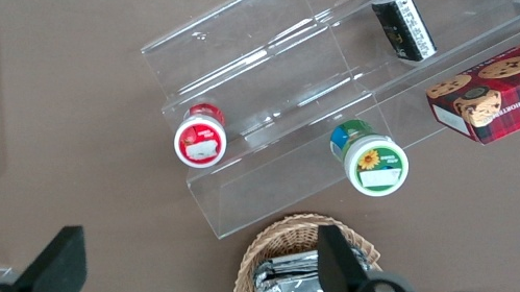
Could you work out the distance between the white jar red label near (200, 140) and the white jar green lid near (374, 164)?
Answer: 16.3cm
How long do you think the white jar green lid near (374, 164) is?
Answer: 8.4cm
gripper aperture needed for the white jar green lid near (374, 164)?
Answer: 4.8cm
